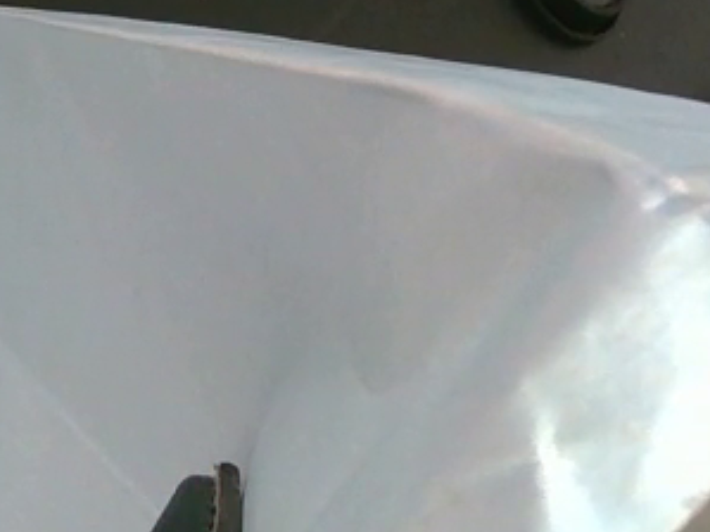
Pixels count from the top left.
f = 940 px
[INFO] d(the surface at [108, 374], the surface at [98, 233]): 0.8 inches
[INFO] d(the surface at [252, 193], the surface at [307, 331]): 0.8 inches
[INFO] d(the surface at [452, 46], the surface at [530, 174]): 15.4 inches
[INFO] estimated depth of the surface at [530, 174]: 3.0 inches
[INFO] the surface at [452, 46] distance from lens: 17.8 inches
